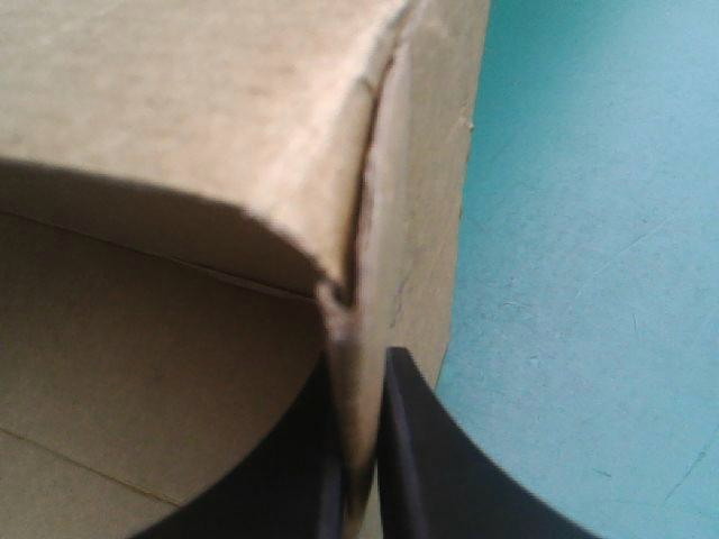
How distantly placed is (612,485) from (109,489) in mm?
192

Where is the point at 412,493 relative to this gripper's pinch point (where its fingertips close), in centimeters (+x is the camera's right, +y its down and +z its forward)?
(0.5, -0.1, -5.4)

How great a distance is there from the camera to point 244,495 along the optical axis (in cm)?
6.8

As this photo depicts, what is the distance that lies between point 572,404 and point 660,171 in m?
0.13

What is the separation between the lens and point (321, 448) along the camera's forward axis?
8.0cm

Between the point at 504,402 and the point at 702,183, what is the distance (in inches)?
5.93

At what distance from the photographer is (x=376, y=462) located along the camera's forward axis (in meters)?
0.11

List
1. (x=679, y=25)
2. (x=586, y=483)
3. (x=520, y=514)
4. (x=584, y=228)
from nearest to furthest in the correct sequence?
1. (x=520, y=514)
2. (x=586, y=483)
3. (x=584, y=228)
4. (x=679, y=25)

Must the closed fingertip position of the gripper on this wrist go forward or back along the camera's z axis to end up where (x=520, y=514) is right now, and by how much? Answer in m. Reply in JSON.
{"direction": "back", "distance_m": 0.058}

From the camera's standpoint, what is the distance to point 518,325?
245 millimetres

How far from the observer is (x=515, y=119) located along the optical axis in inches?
12.01

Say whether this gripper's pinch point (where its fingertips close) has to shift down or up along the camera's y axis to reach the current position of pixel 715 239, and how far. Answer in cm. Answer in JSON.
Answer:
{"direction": "up", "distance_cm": 3.4}

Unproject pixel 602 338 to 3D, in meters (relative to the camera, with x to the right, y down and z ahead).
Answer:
(0.105, 0.041, 0.239)

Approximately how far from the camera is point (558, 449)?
0.715 feet

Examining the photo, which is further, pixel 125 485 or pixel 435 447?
pixel 125 485

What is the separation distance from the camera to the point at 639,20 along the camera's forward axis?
334mm

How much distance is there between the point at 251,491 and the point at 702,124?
310 millimetres

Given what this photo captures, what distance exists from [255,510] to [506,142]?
265mm

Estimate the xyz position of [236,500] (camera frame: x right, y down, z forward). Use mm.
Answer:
(-14, 30, 66)

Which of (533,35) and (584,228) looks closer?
(584,228)

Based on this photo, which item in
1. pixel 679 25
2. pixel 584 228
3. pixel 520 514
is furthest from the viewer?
pixel 679 25

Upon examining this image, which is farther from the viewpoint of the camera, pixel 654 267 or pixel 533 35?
pixel 533 35

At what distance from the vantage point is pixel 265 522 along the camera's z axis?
0.06 metres

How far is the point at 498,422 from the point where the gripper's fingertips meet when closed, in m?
0.12

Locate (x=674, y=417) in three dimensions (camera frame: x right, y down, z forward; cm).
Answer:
(12.5, 6.8, 22.0)

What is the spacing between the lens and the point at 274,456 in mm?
78

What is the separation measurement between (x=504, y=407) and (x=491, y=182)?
114 millimetres
